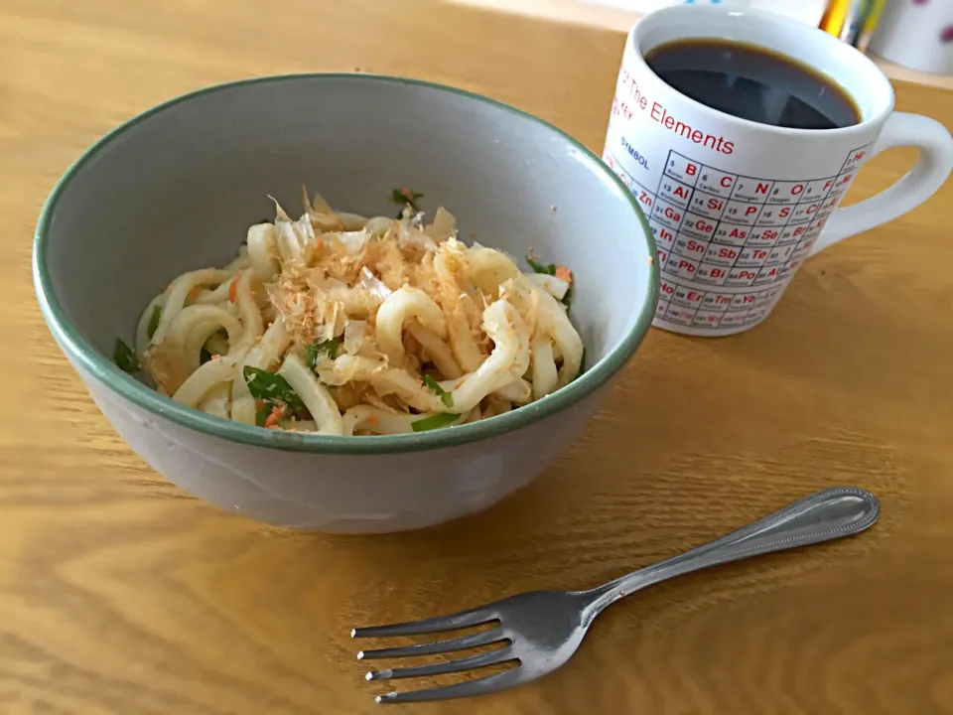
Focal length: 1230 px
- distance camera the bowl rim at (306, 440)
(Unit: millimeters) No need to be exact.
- 289 millimeters
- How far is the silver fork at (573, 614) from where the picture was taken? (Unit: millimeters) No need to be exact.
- 338 millimeters
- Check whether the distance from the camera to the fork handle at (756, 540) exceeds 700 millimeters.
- no
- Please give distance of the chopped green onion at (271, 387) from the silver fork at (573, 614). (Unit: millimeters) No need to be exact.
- 108 millimeters
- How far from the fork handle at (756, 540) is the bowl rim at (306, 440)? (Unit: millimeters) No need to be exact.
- 145 millimeters
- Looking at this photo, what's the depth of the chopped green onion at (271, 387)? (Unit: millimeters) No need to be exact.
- 358 millimeters
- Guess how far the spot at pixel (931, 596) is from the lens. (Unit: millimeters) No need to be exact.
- 356 millimeters
